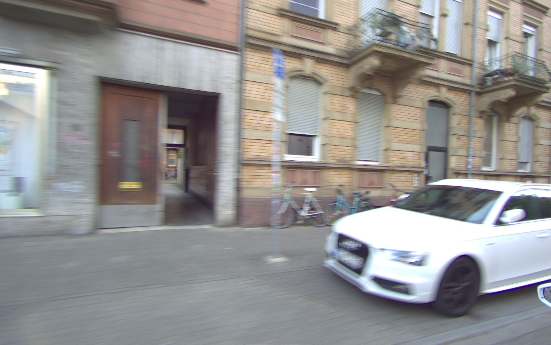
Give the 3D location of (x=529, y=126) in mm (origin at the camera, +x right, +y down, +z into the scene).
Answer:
(10456, -1911, 11720)

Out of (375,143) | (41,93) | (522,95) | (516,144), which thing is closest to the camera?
(41,93)

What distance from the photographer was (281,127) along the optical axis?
720cm

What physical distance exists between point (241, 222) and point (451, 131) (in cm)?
783

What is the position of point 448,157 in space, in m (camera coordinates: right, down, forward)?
(5.88, -0.58, 9.74)

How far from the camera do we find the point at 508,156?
10957 mm

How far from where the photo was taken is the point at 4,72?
546cm

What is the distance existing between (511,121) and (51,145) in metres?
14.6

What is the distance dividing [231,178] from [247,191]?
52 centimetres

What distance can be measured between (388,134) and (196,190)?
7601 mm

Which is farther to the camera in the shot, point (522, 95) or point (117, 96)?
point (522, 95)

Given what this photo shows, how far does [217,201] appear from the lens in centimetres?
657

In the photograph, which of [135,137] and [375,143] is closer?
[135,137]

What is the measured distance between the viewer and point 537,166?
11.8m

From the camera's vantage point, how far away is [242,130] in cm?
679

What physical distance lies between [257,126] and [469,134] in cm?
778

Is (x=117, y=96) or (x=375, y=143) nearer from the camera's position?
(x=117, y=96)

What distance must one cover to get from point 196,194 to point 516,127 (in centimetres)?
1324

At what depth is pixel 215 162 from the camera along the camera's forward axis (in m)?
6.89

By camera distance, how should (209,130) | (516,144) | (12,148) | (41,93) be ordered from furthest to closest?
(516,144), (209,130), (12,148), (41,93)

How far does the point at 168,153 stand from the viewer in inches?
1497

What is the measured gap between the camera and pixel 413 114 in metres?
8.96

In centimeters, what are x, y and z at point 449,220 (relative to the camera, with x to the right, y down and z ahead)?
(213, 55, 351)
